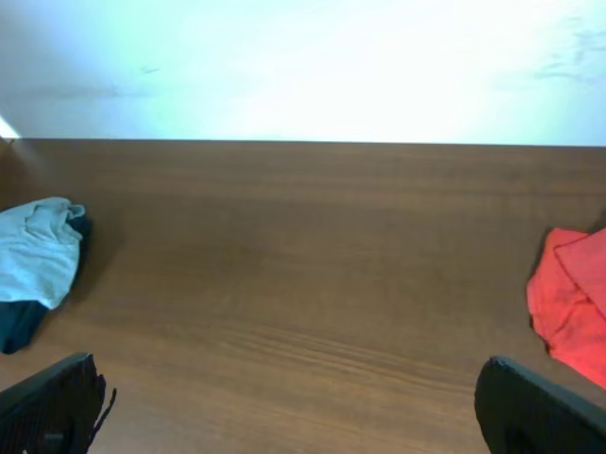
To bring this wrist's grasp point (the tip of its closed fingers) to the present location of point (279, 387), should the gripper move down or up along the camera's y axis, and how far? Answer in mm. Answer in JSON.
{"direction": "down", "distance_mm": 175}

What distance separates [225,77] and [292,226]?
293 millimetres

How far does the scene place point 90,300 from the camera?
0.673m

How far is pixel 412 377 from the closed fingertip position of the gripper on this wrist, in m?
0.462

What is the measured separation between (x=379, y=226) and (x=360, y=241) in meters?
0.040

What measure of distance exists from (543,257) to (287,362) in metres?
0.372

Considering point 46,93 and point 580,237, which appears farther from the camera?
point 46,93

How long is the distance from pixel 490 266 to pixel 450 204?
120 mm

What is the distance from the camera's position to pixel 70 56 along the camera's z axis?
2.501 ft

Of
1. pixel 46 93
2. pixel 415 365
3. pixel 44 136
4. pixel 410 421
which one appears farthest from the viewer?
pixel 44 136

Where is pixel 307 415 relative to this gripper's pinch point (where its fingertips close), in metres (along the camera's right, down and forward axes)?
(0.009, 0.199, 0.411)

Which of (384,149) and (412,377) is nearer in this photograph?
(412,377)

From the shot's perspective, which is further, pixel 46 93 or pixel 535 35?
pixel 46 93

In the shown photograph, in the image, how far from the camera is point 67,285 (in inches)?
26.12

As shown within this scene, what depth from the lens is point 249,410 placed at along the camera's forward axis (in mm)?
522

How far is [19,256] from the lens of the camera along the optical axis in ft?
2.095

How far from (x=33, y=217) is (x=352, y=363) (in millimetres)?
595

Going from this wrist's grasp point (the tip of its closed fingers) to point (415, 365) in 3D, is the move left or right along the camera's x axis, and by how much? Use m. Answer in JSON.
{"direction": "right", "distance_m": 0.145}

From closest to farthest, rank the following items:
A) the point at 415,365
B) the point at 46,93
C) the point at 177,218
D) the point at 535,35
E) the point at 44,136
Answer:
the point at 415,365 < the point at 535,35 < the point at 177,218 < the point at 46,93 < the point at 44,136

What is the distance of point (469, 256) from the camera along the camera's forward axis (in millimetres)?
590

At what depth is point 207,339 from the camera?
59.2 cm

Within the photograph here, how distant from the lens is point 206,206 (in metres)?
0.749

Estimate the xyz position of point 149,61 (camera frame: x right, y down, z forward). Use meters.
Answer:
(-0.279, -0.302, 0.730)

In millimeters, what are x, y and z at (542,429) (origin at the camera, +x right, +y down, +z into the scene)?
(43, 36, 74)

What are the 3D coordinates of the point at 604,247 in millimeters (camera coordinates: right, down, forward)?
(392, 27, 544)

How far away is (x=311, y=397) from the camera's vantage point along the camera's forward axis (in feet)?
1.700

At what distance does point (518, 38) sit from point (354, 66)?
22.8 centimetres
